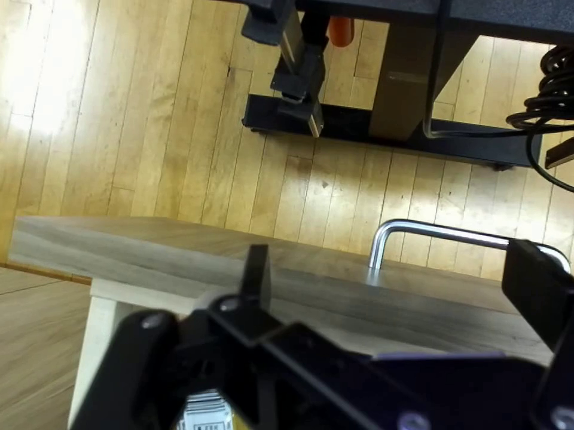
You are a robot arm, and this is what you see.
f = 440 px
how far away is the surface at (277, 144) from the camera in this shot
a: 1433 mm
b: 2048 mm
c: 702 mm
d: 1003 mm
d
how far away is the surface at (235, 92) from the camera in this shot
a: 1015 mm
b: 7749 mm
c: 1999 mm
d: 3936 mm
a
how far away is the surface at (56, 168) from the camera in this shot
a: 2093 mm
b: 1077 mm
b
